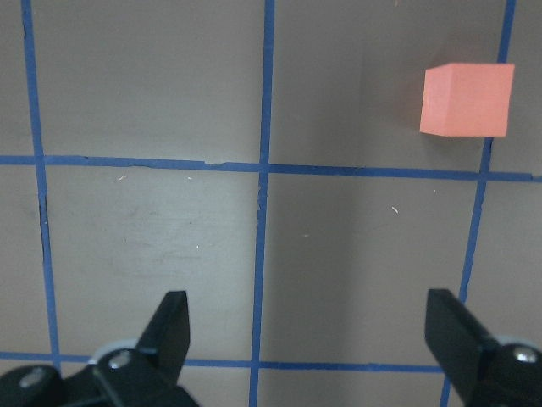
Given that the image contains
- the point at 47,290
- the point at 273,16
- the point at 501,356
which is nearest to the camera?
the point at 501,356

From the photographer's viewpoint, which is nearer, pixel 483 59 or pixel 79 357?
pixel 483 59

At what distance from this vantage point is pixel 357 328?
470mm

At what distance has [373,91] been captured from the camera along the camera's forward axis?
41.0cm

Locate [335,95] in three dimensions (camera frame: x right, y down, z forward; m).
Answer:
(0.060, -0.110, 0.410)

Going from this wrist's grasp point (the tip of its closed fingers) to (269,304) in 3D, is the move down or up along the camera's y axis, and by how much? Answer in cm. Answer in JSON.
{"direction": "down", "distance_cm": 8.1}

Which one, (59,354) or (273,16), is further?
(59,354)

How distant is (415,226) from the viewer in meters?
0.443

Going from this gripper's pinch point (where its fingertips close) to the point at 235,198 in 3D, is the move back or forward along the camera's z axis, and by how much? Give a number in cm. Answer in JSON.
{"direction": "forward", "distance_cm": 27.3}

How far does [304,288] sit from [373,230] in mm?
103

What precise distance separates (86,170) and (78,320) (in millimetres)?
178

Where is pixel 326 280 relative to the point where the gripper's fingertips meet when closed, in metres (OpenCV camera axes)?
(0.044, 0.051, 0.297)

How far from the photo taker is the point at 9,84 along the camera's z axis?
40.1cm

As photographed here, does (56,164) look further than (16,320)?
No

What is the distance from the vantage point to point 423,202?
17.22 inches

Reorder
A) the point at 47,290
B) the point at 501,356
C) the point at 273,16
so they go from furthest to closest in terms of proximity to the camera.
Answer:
1. the point at 47,290
2. the point at 273,16
3. the point at 501,356

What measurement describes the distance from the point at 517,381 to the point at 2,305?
1.737ft

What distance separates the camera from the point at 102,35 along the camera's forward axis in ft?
1.289

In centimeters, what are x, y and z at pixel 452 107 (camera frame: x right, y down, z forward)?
(15.7, -8.5, 35.7)

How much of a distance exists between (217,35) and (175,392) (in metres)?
0.378

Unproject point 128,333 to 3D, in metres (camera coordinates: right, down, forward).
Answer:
(-0.176, 0.155, 0.467)

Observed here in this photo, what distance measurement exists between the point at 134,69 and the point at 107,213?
15.5 cm

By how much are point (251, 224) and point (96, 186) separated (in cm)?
17.2

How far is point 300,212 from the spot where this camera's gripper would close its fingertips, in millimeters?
280

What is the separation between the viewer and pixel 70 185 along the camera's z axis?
0.426 metres

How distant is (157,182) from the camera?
427mm

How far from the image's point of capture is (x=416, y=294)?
46.2 cm
